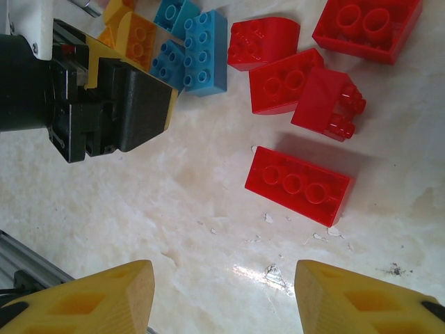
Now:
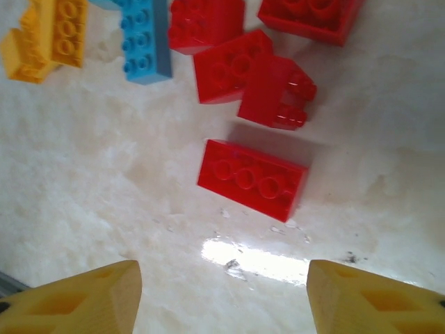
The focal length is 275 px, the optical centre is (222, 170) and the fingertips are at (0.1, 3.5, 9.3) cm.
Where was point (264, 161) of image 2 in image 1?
[311, 168]
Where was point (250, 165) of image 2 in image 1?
[298, 172]
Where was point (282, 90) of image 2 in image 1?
[335, 101]
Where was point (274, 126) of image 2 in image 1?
[325, 133]
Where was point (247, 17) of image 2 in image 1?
[301, 38]
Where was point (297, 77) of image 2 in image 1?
[350, 90]
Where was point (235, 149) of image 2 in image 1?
[283, 156]
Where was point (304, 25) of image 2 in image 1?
[357, 45]
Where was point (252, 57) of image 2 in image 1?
[305, 73]
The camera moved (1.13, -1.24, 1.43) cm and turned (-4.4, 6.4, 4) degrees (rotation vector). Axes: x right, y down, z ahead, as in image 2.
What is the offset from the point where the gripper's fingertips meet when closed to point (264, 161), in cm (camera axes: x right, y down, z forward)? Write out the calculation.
In image 1: (311, 168)
Lens distortion: small
Without the rotation = (311, 168) rotated by (4.4, -6.4, -4) degrees = (277, 142)
Shift in y = 142 - 161 = -19 px
Pixels from centre = 142 - 170 = -28 px
Depth = (focal length * move down - pixels from centre * move ahead) / shift = (275 * (-1.24) - (-28) * 1.43) / (-19) = (-341 - (-40.04)) / (-19) = -300.96 / (-19) = 15.8 cm
Right of the camera = (x - centre x) * depth / focal length = (264 - 222) * 15.8 / 275 = 2.4 cm
Down from the camera = (y - centre y) * depth / focal length = (161 - 170) * 15.8 / 275 = -0.5 cm
From the fingertips = (right, down, depth) - fingertips = (2.4, -0.5, 15.8) - (0.1, 3.5, 9.3) = (2.3, -4.0, 6.5) cm
Would the fingertips close on that exact spot? no
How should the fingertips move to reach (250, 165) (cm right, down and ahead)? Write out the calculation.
In image 1: (298, 172)
Lens distortion: small
Without the rotation = (298, 172) rotated by (4.4, -6.4, -4) degrees = (265, 147)
Shift in y = 147 - 165 = -18 px
Pixels from centre = 147 - 170 = -23 px
Depth = (focal length * move down - pixels from centre * move ahead) / shift = (275 * (-1.24) - (-23) * 1.43) / (-18) = (-341 - (-32.89)) / (-18) = -308.11 / (-18) = 17.1 cm
Right of the camera = (x - centre x) * depth / focal length = (250 - 222) * 17.1 / 275 = 1.7 cm
Down from the camera = (y - centre y) * depth / focal length = (165 - 170) * 17.1 / 275 = -0.3 cm
From the fingertips = (right, down, depth) - fingertips = (1.7, -0.3, 17.1) - (0.1, 3.5, 9.3) = (1.6, -3.8, 7.8) cm
Would the fingertips close on that exact spot? no
